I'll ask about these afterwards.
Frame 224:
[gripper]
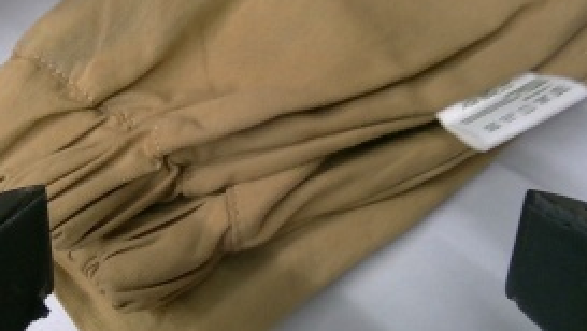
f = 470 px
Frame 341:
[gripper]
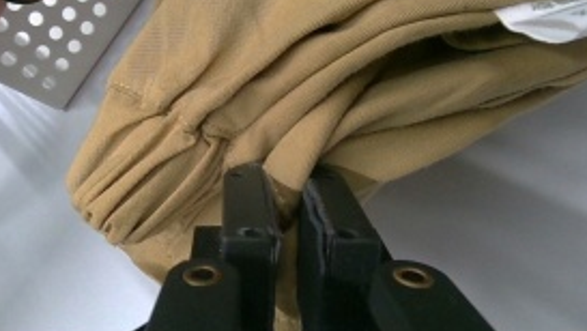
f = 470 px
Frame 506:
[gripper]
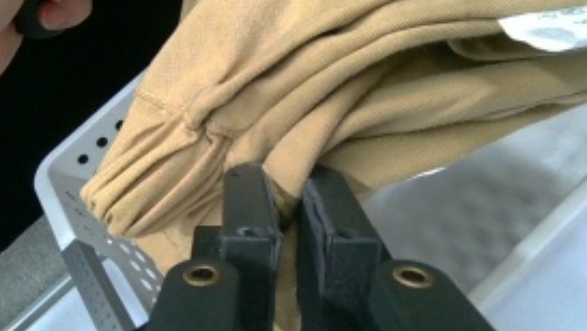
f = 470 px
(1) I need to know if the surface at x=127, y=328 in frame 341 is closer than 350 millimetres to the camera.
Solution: Yep.
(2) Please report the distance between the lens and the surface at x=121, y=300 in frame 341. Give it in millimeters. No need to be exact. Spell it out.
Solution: Two hundred thirty-four millimetres.
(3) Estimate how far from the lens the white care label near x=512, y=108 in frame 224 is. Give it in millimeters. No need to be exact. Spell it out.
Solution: One hundred ten millimetres.
